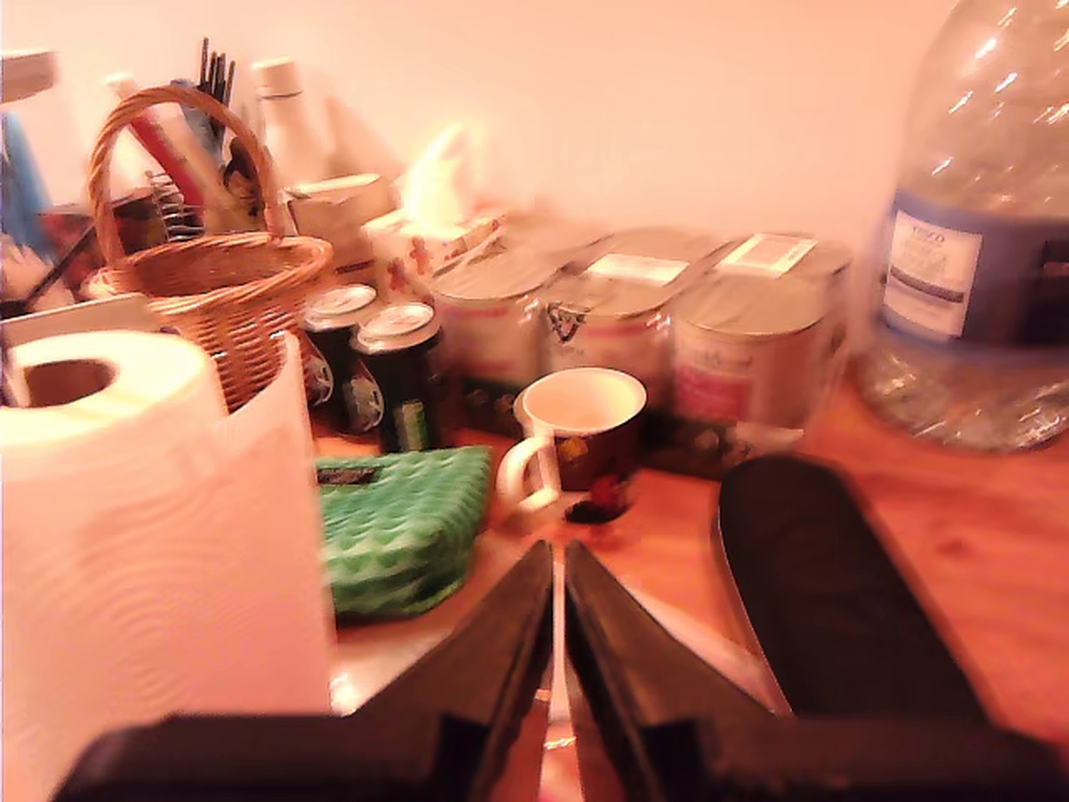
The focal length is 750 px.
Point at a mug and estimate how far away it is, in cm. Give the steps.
Position in the image: (577, 413)
Endpoints: (561, 506), (587, 368)
Size in pixels = sqrt((587 - 561)^2 + (506 - 368)^2) = 140 px
True size: about 9.9 cm
Distance from the camera = focal length * true size / size in pixels = 750 * 9.9 / 140 = 53.0 cm
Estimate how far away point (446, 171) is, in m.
0.71
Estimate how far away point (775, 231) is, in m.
0.67
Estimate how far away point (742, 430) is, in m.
0.51
